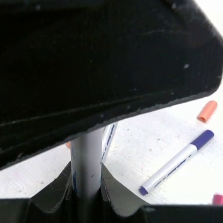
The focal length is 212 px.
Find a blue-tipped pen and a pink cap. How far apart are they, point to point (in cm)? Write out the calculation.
Blue-tipped pen: pixel (175, 162), depth ~ 28.0 cm
Pink cap: pixel (219, 199), depth ~ 25.4 cm
Difference in the image plane ~ 6.0 cm
Depth difference = 28.0 - 25.4 = 2.6 cm
Distance = sqrt(difference in the image plane**2 + depth difference**2) = sqrt(6.0**2 + 2.6**2) = 6.5 cm
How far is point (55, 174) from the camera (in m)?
0.31
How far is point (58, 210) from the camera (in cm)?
6.6
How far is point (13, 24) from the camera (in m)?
0.04
